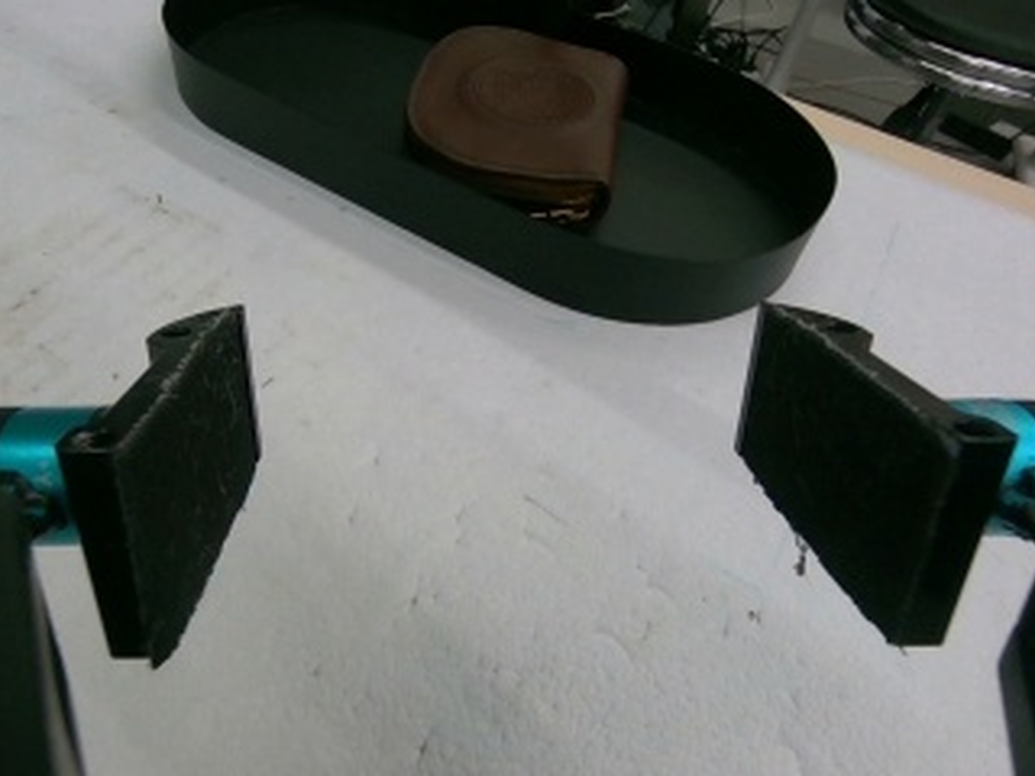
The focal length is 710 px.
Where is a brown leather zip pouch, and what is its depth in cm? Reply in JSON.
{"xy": [515, 92], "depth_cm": 27.8}
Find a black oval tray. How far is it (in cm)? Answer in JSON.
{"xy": [292, 69], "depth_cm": 33.3}
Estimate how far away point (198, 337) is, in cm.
9.5
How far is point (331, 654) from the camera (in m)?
0.161
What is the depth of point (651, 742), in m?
0.155
